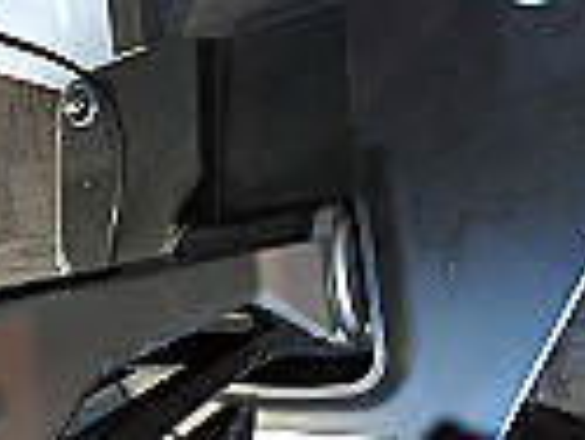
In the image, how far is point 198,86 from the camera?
1.644ft

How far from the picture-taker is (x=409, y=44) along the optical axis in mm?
398

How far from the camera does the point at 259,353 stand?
0.849ft

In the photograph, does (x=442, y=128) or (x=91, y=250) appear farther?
(x=91, y=250)

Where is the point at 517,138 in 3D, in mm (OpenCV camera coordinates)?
(200, -73, 352)

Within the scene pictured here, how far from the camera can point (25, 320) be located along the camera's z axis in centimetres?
12.8

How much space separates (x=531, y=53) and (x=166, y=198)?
1.350 ft

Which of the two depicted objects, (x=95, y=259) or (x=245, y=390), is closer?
(x=245, y=390)

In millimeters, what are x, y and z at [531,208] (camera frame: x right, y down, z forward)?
(208, -10, 343)

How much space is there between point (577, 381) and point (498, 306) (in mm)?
374

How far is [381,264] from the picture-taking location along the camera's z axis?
1.275ft

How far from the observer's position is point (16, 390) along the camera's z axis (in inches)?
4.78

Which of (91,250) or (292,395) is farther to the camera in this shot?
(91,250)

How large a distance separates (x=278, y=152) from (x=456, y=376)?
0.299 metres

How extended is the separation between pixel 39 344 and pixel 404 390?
1.068ft

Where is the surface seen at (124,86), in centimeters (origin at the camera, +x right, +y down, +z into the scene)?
(-21.7, -17.2, 54.2)

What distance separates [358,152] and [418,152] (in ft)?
0.197

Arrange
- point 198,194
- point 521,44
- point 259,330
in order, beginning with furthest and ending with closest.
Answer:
point 198,194 → point 521,44 → point 259,330

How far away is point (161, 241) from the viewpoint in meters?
0.496

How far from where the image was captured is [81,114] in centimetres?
55.3

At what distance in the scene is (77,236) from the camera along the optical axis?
21.79 inches

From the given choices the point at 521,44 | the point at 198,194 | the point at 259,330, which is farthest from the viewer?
the point at 198,194

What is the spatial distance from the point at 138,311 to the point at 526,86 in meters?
0.363
